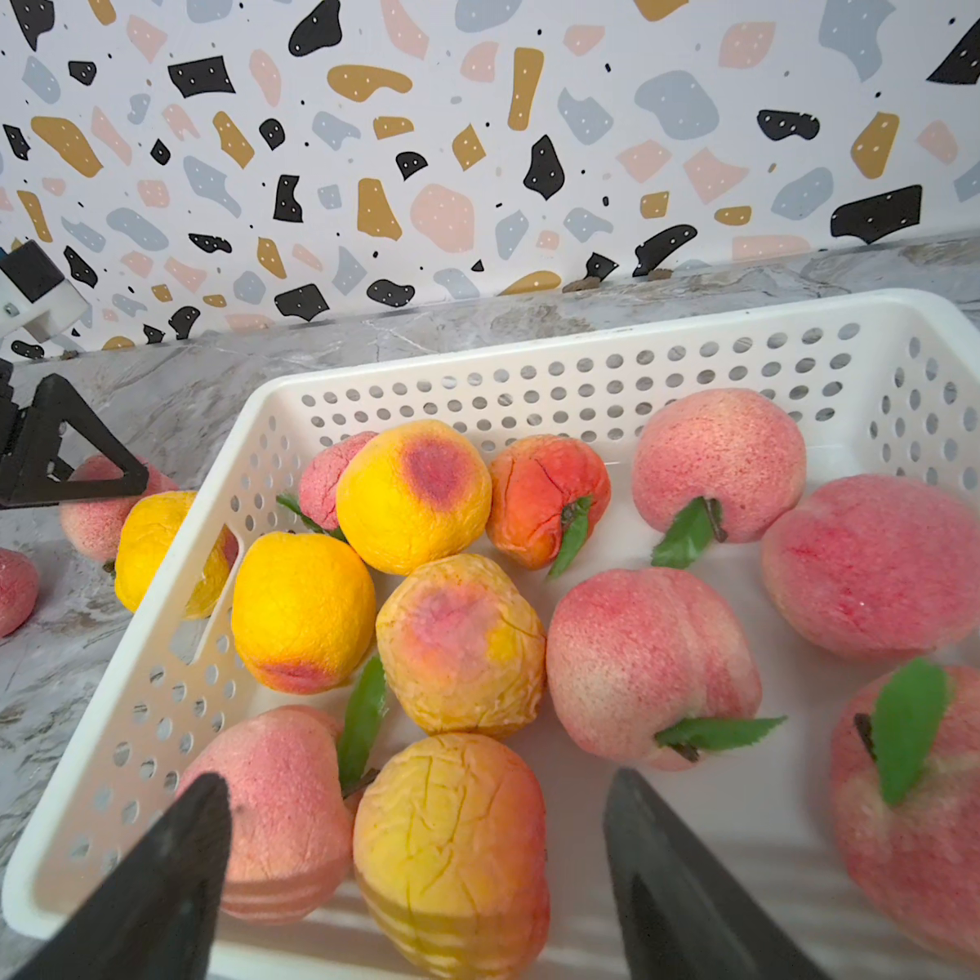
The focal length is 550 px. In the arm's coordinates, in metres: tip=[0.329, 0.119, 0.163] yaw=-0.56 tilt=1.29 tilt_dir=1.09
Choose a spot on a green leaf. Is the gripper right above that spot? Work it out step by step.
Green leaf: pixel (916, 696)
Where the gripper would land: (508, 929)
Offset right in the image ~ 0.116 m
Offset up in the image ~ 0.036 m
Image right, in the arm's axes = (cos(yaw), sin(yaw)) = (cos(-0.56), sin(-0.56)) = (0.847, -0.531)
Image up, in the arm's axes = (-sin(yaw), cos(yaw)) = (0.531, 0.847)
Move = offset right * image right + offset up * image up = 0.116 * (0.847, -0.531) + 0.036 * (0.531, 0.847) = (0.117, -0.031) m
New position = tip + move = (0.329, 0.119) + (0.117, -0.031) = (0.446, 0.088) m
Length of the move = sqrt(0.117**2 + (-0.031)**2) = 0.121 m
Lined up (within 0.02 m)? 0.121 >= 0.02, so no
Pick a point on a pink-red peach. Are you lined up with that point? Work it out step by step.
Pink-red peach: pixel (650, 661)
Where the gripper would land: (508, 929)
Offset right in the image ~ 0.057 m
Offset up in the image ~ 0.060 m
Image right, in the arm's axes = (cos(yaw), sin(yaw)) = (cos(-0.56), sin(-0.56)) = (0.847, -0.531)
Image up, in the arm's axes = (-sin(yaw), cos(yaw)) = (0.531, 0.847)
Move = offset right * image right + offset up * image up = 0.057 * (0.847, -0.531) + 0.060 * (0.531, 0.847) = (0.080, 0.021) m
New position = tip + move = (0.329, 0.119) + (0.080, 0.021) = (0.409, 0.140) m
Length of the move = sqrt(0.080**2 + 0.021**2) = 0.083 m
Lined up (within 0.02 m)? 0.083 >= 0.02, so no
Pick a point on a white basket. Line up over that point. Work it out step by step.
White basket: pixel (900, 393)
Where the gripper would land: (508, 929)
Offset right in the image ~ 0.199 m
Offset up in the image ~ 0.176 m
Image right, in the arm's axes = (cos(yaw), sin(yaw)) = (cos(-0.56), sin(-0.56)) = (0.847, -0.531)
Image up, in the arm's axes = (-sin(yaw), cos(yaw)) = (0.531, 0.847)
Move = offset right * image right + offset up * image up = 0.199 * (0.847, -0.531) + 0.176 * (0.531, 0.847) = (0.262, 0.043) m
New position = tip + move = (0.329, 0.119) + (0.262, 0.043) = (0.591, 0.162) m
Length of the move = sqrt(0.262**2 + 0.043**2) = 0.266 m
Lined up to begin with (within 0.02 m)? 0.266 >= 0.02, so no
